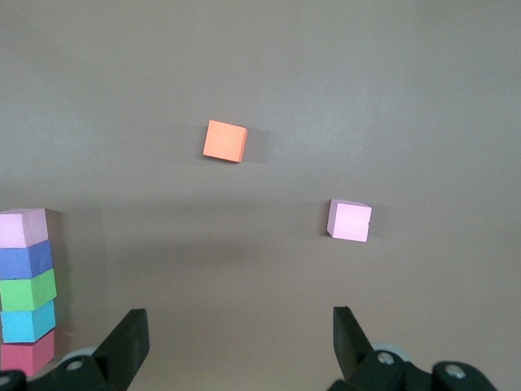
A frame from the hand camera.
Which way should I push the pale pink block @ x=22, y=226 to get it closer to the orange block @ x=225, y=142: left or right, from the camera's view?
Right.
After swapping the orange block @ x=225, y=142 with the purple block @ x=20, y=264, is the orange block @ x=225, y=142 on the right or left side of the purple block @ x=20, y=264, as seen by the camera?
Left.
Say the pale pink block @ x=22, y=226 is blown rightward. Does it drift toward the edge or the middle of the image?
The middle.
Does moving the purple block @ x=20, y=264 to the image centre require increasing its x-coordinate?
Yes.
